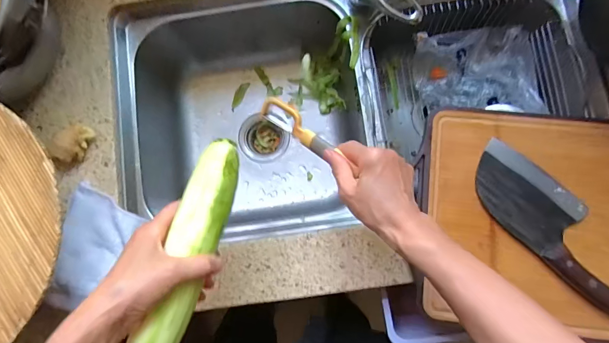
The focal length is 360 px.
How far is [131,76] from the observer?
23.16 inches

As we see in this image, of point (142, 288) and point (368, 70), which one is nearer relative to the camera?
point (142, 288)

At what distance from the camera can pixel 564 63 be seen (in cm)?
57.5

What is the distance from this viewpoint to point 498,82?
24.92 inches

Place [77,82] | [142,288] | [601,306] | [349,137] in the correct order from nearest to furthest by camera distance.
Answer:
[142,288] → [601,306] → [77,82] → [349,137]

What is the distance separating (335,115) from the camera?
736 millimetres

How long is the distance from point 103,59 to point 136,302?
42.7cm

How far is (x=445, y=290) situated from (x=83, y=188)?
50.9cm

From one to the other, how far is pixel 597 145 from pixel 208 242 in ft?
1.757

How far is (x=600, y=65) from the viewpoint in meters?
0.539

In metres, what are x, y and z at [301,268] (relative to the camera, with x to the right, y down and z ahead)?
(-0.005, 0.138, 0.516)

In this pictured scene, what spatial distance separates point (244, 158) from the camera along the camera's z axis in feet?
2.456

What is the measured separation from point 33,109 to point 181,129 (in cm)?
24.8

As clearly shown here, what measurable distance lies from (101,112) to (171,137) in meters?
0.162

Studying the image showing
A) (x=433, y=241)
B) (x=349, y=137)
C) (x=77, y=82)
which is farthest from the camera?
(x=349, y=137)

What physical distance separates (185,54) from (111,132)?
0.238 metres

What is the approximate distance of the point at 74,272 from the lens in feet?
1.592

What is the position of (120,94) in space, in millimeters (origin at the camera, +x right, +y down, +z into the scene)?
(-299, -125, 567)

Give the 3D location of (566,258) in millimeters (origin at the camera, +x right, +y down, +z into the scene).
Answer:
(334, 111, 468)

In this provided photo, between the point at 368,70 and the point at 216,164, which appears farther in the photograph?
the point at 368,70

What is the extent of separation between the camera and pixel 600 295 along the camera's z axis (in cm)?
45.9

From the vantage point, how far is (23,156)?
419 millimetres

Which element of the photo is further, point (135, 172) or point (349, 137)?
point (349, 137)
